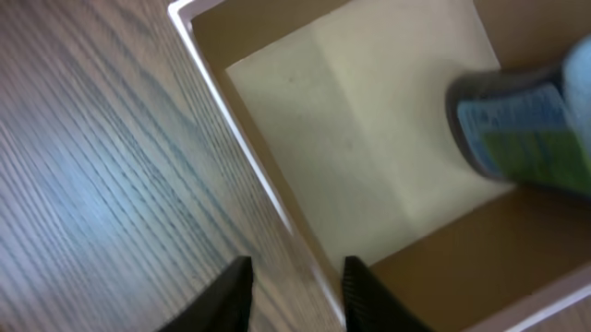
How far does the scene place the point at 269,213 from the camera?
22.3cm

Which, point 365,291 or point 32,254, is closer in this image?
point 365,291

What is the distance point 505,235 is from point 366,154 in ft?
0.329

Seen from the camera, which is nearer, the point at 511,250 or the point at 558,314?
the point at 511,250

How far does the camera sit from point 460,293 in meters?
0.158

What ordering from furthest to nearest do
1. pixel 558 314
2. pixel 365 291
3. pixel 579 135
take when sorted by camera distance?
1. pixel 558 314
2. pixel 579 135
3. pixel 365 291

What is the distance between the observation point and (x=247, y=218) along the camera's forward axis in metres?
0.222

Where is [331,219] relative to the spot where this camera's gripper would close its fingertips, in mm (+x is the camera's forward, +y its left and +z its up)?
(129, -29, -7)

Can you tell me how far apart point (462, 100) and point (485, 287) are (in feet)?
0.381

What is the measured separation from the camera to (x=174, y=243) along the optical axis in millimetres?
221

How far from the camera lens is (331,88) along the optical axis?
215 millimetres

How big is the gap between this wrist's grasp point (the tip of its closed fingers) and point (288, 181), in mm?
127

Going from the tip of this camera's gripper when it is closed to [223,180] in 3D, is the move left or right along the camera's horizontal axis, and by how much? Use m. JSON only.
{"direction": "left", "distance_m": 0.050}

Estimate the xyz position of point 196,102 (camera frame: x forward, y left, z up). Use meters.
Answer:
(0.212, 0.068, 0.044)

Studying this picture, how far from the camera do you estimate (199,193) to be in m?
0.218

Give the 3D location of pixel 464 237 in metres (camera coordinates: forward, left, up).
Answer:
(0.203, -0.117, -0.050)

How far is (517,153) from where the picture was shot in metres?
0.174

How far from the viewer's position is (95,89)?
0.207m

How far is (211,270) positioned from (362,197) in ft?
0.413

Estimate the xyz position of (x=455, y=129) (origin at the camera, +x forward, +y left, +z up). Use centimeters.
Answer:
(21.6, -11.8, 2.5)

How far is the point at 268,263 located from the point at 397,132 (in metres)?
0.137

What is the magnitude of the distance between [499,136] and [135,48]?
0.244m

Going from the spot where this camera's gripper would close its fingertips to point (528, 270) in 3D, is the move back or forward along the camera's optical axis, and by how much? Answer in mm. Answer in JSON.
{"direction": "forward", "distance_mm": 55}

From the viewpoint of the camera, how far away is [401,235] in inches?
8.99

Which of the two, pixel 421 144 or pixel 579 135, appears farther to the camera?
pixel 421 144

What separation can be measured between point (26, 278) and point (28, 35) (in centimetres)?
17.2

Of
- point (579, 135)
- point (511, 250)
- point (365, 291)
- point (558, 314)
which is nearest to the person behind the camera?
point (365, 291)
